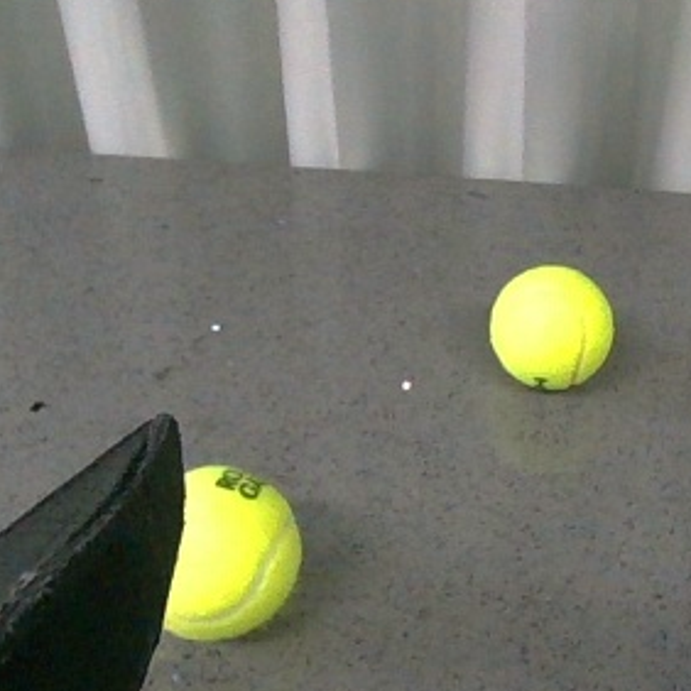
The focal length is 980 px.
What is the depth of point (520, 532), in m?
0.448
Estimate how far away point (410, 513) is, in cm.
45.5
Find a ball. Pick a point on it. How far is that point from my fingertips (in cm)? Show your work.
Where the fingertips would meet: at (569, 458), depth ≈ 10.2 cm
Ball: at (236, 567), depth ≈ 36.4 cm
Ahead = object depth - fingertip depth = 36.4 - 10.2 = 26.2 cm
Right of the fingertips ≈ -10.1 cm
Down from the fingertips ≈ 9.6 cm
Distance = sqrt(ahead^2 + right^2 + down^2) = sqrt(26.2^2 + (-10.1)^2 + 9.6^2) = 29.7 cm
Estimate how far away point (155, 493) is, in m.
0.092
